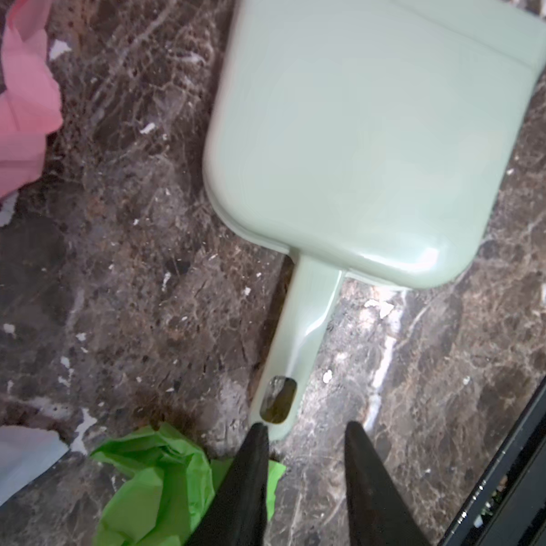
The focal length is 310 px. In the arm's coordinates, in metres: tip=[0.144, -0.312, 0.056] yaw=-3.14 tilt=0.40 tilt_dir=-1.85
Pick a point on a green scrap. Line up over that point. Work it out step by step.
Green scrap: at (159, 482)
Spot straight below the gripper: (290, 381)
Error right in the image ≈ -0.050 m
Error up in the image ≈ -0.028 m
Image right, in the arm's axes = (cos(yaw), sin(yaw)) = (cos(-3.14), sin(-3.14)) = (-1.000, -0.002)
Image up, in the arm's axes = (-sin(yaw), cos(yaw)) = (0.002, -1.000)
Move = error right × image right + error up × image up = -0.050 × (-1.000, -0.002) + (-0.028) × (0.002, -1.000) = (0.050, 0.028) m
Goal = tip + move = (0.144, -0.312) + (0.050, 0.028) = (0.194, -0.284) m
Length of the move = √(0.050² + 0.028²) = 0.057 m
Lined up already (within 0.02 m)? 0.057 ≥ 0.02, so no
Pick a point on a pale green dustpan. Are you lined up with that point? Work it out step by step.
Pale green dustpan: at (372, 141)
Spot straight below the gripper: (290, 381)
Error right in the image ≈ 0.029 m
Error up in the image ≈ 0.090 m
Image right, in the arm's axes = (cos(yaw), sin(yaw)) = (cos(-3.14), sin(-3.14)) = (-1.000, -0.002)
Image up, in the arm's axes = (-sin(yaw), cos(yaw)) = (0.002, -1.000)
Move = error right × image right + error up × image up = 0.029 × (-1.000, -0.002) + 0.090 × (0.002, -1.000) = (-0.029, -0.090) m
Goal = tip + move = (0.144, -0.312) + (-0.029, -0.090) = (0.115, -0.402) m
Length of the move = √((-0.029)² + (-0.090)²) = 0.095 m
Lined up (within 0.02 m)? 0.095 ≥ 0.02, so no
